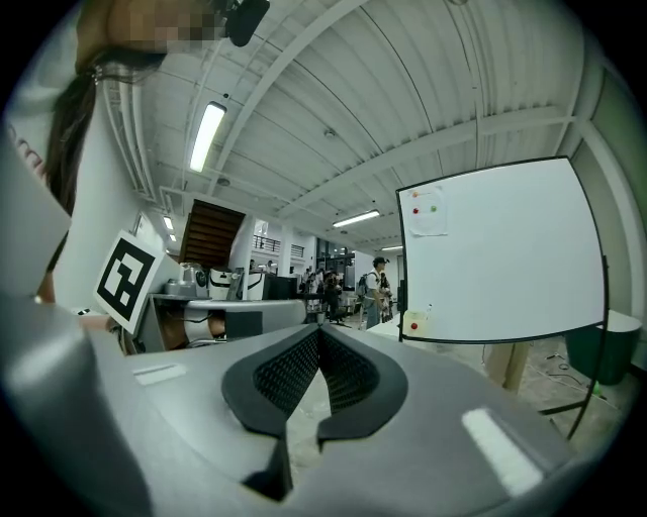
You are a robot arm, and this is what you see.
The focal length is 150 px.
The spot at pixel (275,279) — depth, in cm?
It's about 277.4 cm away.
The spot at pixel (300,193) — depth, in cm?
It's about 277.8 cm away.
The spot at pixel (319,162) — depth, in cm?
It's about 198.9 cm away.
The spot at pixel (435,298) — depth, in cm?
It's about 63.2 cm away.
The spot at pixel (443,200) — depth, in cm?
It's about 65.8 cm away.
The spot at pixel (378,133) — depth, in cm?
It's about 145.1 cm away.
